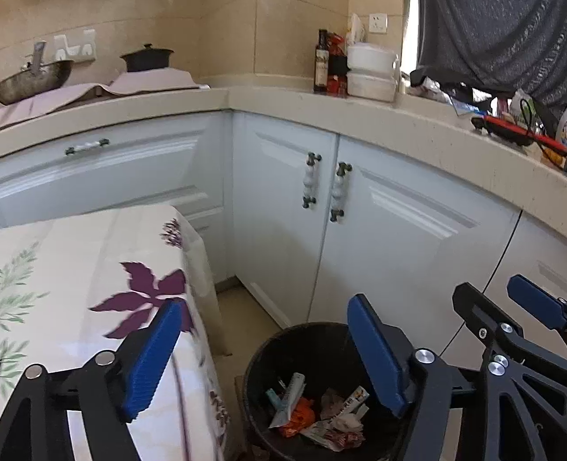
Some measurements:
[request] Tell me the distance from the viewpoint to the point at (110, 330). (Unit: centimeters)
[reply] approx. 20.6 centimeters
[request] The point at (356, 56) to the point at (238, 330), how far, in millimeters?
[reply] approx. 1018 millimeters
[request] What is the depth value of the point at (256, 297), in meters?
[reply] approx. 0.968 meters
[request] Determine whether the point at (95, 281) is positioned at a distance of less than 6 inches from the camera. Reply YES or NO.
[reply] NO
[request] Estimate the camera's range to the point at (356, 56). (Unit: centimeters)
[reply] approx. 75.8 centimeters
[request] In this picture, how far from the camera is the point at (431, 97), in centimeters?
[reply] approx. 75.7 centimeters
